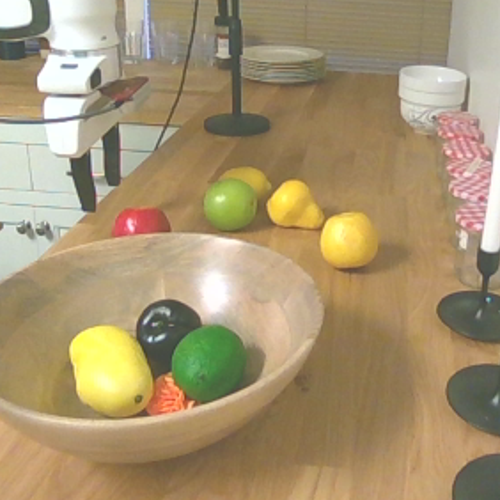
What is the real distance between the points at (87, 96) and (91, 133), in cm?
5.9
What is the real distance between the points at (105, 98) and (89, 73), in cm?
9.6
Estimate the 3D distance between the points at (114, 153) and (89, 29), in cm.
20.9
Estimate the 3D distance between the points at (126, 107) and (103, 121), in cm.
8.9
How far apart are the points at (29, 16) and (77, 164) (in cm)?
19.4
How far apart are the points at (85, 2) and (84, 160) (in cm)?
20.2
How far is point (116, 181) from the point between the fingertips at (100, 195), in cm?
4.1
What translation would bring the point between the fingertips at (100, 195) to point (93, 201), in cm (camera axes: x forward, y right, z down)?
-5.2, 0.9, 0.4
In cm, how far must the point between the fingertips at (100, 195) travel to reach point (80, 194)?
5.8
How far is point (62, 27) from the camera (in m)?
0.861
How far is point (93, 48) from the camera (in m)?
0.874
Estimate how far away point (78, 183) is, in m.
0.920
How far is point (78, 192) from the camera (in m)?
0.928
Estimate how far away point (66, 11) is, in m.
0.849
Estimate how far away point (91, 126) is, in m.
0.897
